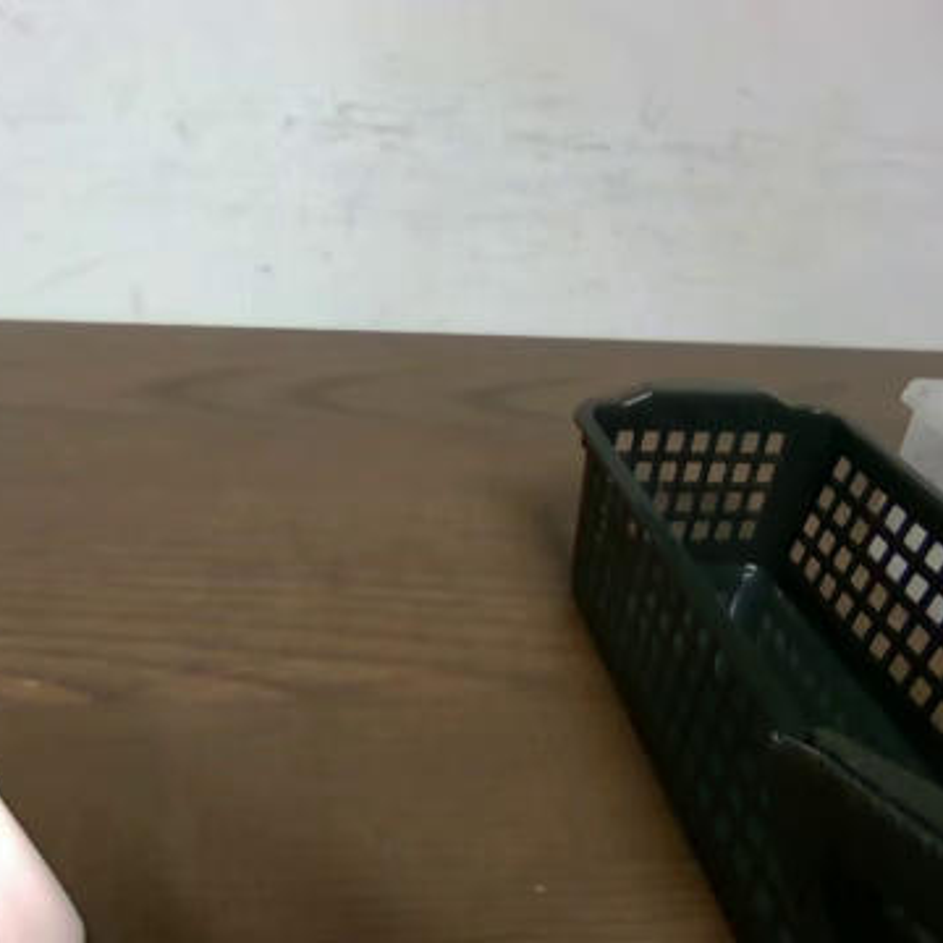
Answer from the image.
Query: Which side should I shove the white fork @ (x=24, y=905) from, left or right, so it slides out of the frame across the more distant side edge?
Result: Left
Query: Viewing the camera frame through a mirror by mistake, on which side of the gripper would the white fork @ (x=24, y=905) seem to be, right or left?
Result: Right
